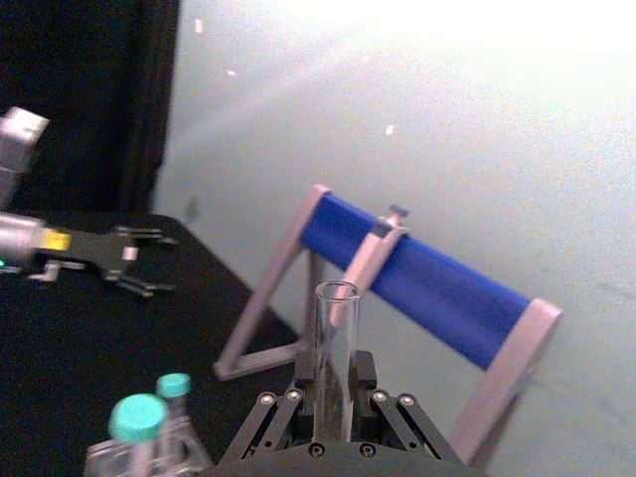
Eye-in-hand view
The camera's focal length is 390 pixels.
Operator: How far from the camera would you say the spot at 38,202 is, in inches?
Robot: 37 inches, roughly.
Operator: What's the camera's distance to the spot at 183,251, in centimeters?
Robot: I'd estimate 83 centimeters.
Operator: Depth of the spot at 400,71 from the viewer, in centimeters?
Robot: Maybe 52 centimeters.
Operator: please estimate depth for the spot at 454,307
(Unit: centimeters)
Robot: Looks like 35 centimeters.
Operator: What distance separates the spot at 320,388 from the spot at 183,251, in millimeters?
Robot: It comes to 746 millimeters.
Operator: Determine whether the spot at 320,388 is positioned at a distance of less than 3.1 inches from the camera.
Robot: No
